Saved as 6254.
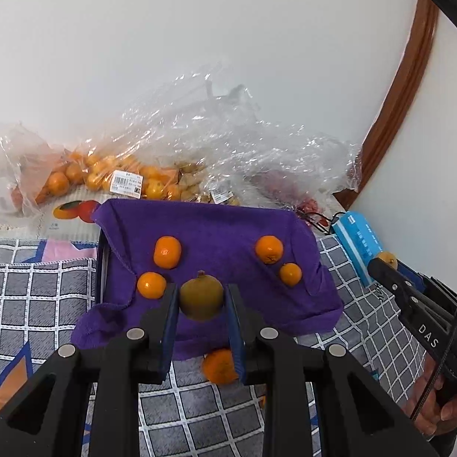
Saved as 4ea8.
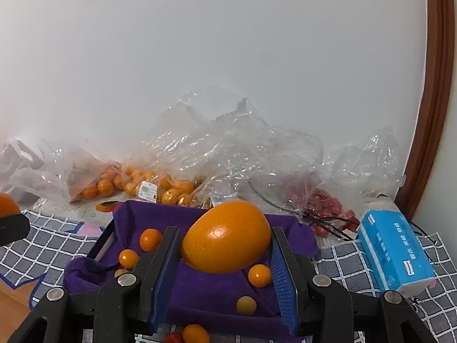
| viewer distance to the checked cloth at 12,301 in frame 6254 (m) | 0.20 |
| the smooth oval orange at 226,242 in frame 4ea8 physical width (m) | 0.04 |
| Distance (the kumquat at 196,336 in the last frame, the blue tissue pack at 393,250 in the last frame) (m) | 0.30 |
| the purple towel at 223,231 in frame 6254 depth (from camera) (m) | 0.36 |
